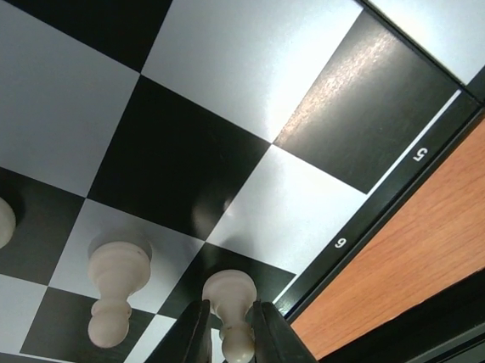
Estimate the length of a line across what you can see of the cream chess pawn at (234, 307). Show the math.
True size ≈ 2.4 cm
Endpoints: (221, 272), (252, 356)
Size in pixels = √((252 - 221)² + (356 - 272)²) = 90 px
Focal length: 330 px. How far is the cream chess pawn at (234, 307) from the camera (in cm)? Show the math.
Distance = focal length · true size / size in pixels = 330 · 2.4 / 90 = 8.8 cm
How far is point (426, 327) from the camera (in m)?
0.172
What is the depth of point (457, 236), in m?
0.125
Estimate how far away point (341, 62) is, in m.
0.068
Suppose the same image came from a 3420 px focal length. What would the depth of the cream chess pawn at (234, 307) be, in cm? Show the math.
Distance = focal length · true size / size in pixels = 3420 · 2.4 / 90 = 91.2 cm
